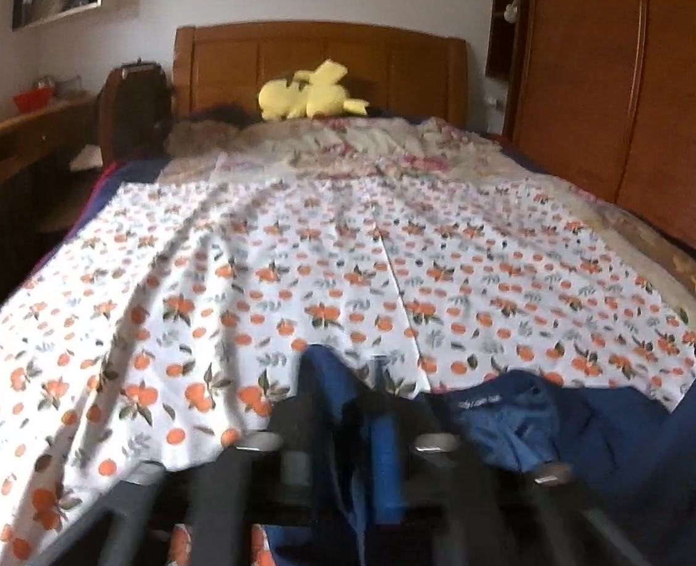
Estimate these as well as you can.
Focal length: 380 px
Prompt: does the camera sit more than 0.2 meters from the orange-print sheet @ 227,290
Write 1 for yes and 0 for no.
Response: 1

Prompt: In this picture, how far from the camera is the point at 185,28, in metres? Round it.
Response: Approx. 1.5 meters.

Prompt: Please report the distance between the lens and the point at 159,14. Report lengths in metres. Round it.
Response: Approx. 1.4 meters.

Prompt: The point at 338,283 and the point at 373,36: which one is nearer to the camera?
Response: The point at 338,283.

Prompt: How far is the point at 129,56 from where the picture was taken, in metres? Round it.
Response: Approx. 1.5 meters.

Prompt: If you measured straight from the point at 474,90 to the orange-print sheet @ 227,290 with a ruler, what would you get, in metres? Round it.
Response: Approx. 2.0 meters.

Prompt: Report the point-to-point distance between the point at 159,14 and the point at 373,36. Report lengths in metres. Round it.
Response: Approx. 1.1 meters.

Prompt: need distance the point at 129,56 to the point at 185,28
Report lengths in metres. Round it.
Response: Approx. 0.3 meters.

